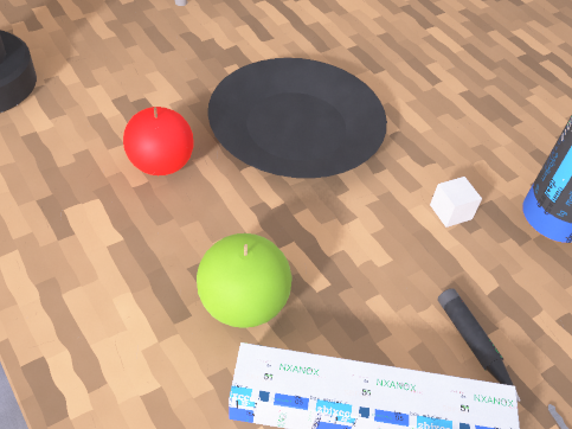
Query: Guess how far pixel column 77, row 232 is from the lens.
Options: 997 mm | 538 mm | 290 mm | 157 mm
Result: 538 mm
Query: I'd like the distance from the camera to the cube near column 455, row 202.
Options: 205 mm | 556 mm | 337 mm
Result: 556 mm
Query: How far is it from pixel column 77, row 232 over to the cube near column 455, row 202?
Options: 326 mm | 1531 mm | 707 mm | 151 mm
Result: 326 mm
